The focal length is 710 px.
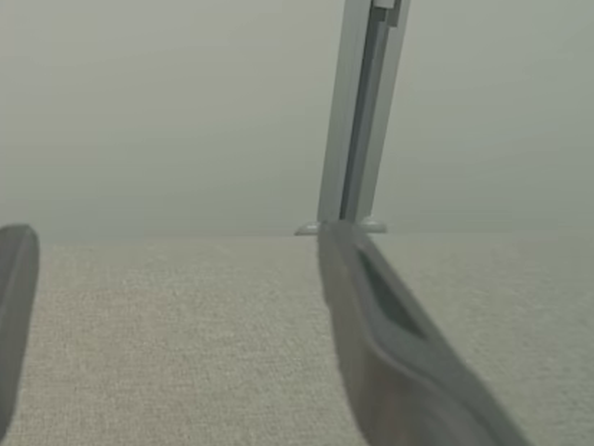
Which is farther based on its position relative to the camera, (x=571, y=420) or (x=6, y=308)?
(x=571, y=420)

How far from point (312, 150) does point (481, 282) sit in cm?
36.5

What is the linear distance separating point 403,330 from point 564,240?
0.496 meters

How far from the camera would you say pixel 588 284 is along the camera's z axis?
0.475 meters

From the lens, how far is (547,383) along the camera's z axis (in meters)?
0.365

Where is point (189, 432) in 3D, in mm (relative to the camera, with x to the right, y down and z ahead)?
(-46, 88, 299)

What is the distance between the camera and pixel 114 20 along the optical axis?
2.174 ft

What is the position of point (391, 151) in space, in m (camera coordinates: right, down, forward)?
(0.105, -0.082, 0.831)

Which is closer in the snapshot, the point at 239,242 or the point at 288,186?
the point at 239,242

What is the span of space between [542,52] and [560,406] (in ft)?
1.870

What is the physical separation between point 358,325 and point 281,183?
2.345ft

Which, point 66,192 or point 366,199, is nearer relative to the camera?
point 66,192

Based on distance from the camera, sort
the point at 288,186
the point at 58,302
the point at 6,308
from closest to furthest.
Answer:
1. the point at 6,308
2. the point at 58,302
3. the point at 288,186

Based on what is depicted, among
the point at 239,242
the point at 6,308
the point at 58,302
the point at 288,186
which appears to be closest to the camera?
the point at 6,308

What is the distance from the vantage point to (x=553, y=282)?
1.553 ft

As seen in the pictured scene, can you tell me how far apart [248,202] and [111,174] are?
6.20 inches

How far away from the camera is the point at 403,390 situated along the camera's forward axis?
7.8 centimetres

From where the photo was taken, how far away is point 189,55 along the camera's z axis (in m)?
0.702

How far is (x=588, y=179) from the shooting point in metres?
0.921

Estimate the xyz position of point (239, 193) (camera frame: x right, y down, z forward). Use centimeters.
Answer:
(-6.6, -3.3, 78.7)

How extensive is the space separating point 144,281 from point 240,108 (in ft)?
1.181

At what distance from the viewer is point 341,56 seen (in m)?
0.758

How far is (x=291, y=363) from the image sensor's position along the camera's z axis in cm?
35.2
